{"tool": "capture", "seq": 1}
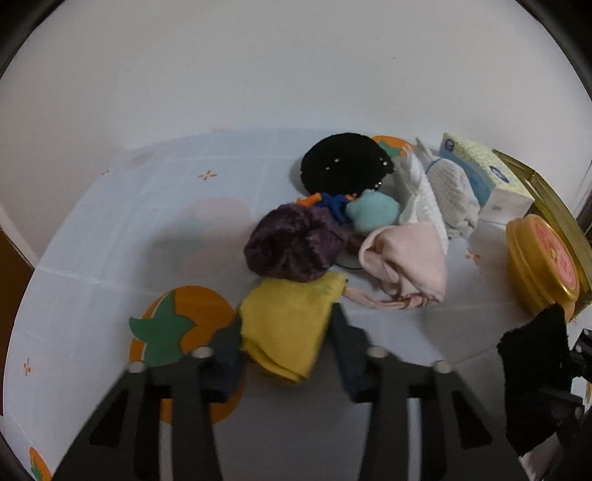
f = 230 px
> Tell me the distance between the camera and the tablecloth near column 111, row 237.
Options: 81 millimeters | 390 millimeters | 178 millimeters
178 millimeters
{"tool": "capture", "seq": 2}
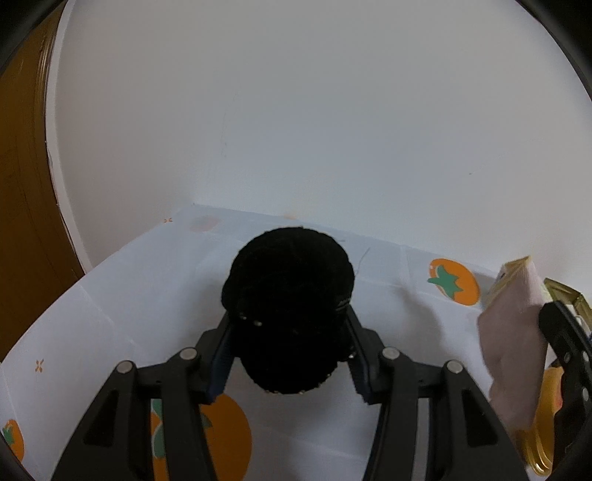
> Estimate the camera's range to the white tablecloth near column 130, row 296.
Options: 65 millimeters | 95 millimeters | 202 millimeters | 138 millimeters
202 millimeters
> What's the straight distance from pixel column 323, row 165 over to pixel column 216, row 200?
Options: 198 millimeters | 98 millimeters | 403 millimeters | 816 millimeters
198 millimeters
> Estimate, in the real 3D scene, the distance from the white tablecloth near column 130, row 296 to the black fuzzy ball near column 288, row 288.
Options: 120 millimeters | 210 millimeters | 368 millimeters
210 millimeters
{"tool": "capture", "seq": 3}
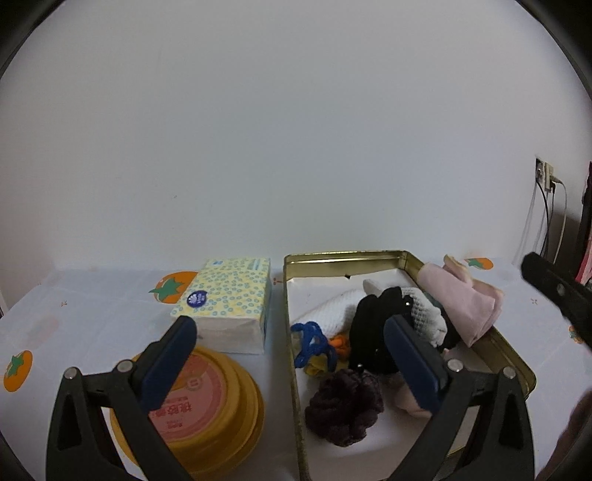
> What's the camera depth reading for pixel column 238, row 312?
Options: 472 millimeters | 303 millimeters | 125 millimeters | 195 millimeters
195 millimeters
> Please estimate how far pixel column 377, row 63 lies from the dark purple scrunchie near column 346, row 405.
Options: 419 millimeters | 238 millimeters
419 millimeters
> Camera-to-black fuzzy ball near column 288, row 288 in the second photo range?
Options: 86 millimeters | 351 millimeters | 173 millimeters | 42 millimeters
86 millimeters
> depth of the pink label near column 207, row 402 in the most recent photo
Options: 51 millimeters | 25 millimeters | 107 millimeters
107 millimeters
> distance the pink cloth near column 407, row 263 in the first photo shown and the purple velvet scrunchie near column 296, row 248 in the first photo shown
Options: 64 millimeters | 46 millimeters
64 millimeters
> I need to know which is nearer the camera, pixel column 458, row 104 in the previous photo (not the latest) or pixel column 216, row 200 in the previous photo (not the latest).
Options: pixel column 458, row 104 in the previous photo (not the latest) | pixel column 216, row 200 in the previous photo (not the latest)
pixel column 458, row 104 in the previous photo (not the latest)
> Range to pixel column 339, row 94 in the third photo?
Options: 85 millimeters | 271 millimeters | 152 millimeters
271 millimeters
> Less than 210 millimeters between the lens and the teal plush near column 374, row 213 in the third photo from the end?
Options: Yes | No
Yes
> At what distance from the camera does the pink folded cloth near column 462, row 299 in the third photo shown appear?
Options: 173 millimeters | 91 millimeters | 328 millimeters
173 millimeters
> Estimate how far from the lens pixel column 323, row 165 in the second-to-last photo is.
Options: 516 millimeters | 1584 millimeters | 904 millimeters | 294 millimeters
294 millimeters
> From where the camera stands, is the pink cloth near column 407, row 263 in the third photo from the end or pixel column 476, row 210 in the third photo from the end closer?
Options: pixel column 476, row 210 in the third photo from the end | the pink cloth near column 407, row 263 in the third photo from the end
the pink cloth near column 407, row 263 in the third photo from the end
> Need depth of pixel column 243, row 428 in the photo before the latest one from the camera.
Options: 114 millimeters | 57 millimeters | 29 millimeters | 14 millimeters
114 millimeters
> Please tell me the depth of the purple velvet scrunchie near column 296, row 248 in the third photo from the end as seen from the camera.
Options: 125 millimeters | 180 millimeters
125 millimeters
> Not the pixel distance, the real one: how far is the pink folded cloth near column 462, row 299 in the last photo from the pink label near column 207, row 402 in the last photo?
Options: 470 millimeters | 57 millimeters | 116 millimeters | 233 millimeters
233 millimeters
